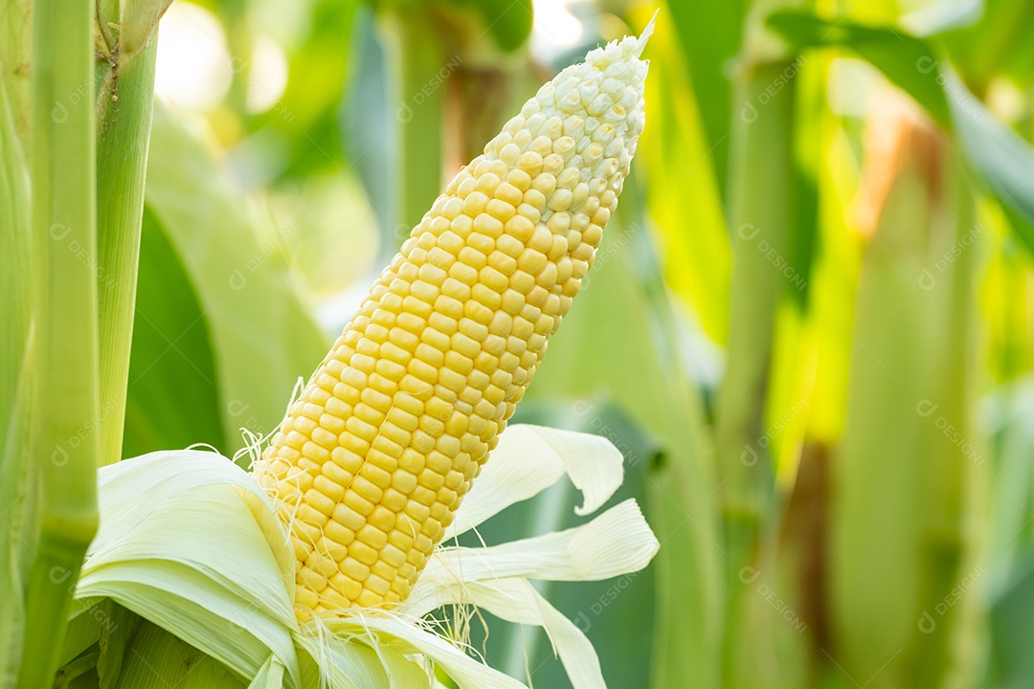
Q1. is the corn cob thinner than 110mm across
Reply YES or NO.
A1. YES

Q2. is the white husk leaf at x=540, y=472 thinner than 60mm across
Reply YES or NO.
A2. YES

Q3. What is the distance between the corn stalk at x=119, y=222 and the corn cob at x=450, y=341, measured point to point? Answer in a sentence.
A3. The segment joining the corn stalk at x=119, y=222 and the corn cob at x=450, y=341 has a length of 85mm.

